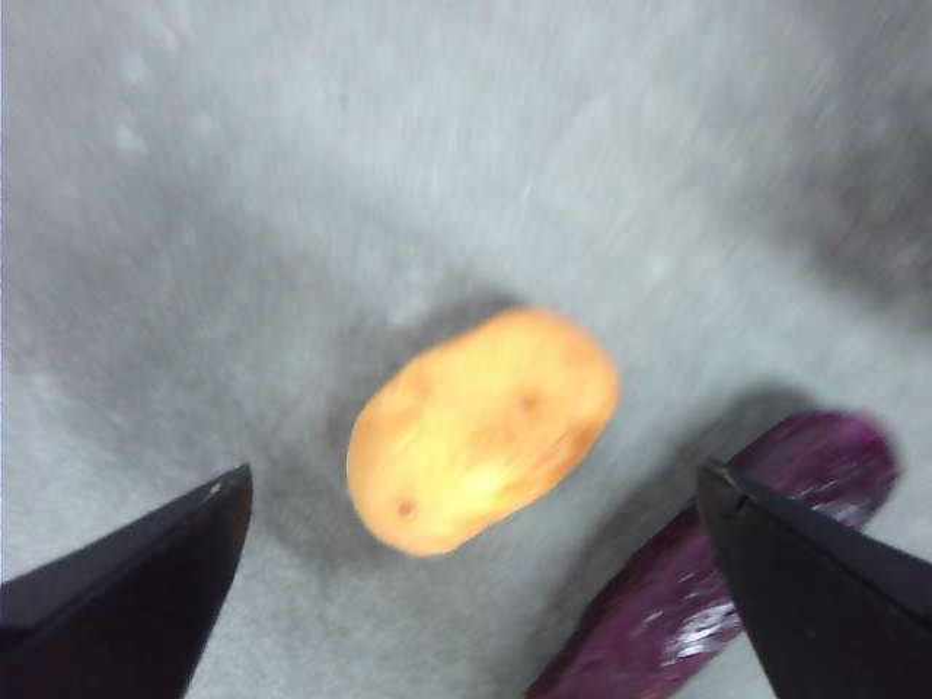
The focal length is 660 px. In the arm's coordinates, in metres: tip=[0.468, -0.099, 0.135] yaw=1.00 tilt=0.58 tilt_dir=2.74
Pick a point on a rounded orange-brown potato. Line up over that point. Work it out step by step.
Rounded orange-brown potato: at (497, 411)
Going straight down, the gripper lands at: (501, 486)
Error right in the image ≈ -0.001 m
Error up in the image ≈ 0.022 m
Image right, in the arm's axes = (cos(yaw), sin(yaw)) = (cos(1.00), sin(1.00)) = (0.540, 0.841)
Image up, in the arm's axes = (-sin(yaw), cos(yaw)) = (-0.841, 0.540)
Move = error right × image right + error up × image up = -0.001 × (0.540, 0.841) + 0.022 × (-0.841, 0.540) = (-0.019, 0.011) m
New position = tip + move = (0.468, -0.099) + (-0.019, 0.011) = (0.449, -0.088) m
Distance to move = √((-0.019)² + 0.011²) = 0.022 m
Lined up before the move (within 0.02 m)? 0.022 ≥ 0.02, so no
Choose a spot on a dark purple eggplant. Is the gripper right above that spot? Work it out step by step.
Dark purple eggplant: at (661, 618)
Going straight down, the gripper lands at: (501, 486)
Error right in the image ≈ 0.048 m
Error up in the image ≈ -0.040 m
Image right, in the arm's axes = (cos(yaw), sin(yaw)) = (cos(1.00), sin(1.00)) = (0.540, 0.841)
Image up, in the arm's axes = (-sin(yaw), cos(yaw)) = (-0.841, 0.540)
Move = error right × image right + error up × image up = 0.048 × (0.540, 0.841) + (-0.040) × (-0.841, 0.540) = (0.060, 0.019) m
New position = tip + move = (0.468, -0.099) + (0.060, 0.019) = (0.528, -0.080) m
Distance to move = √(0.060² + 0.019²) = 0.063 m
Lined up (within 0.02 m)? 0.063 ≥ 0.02, so no
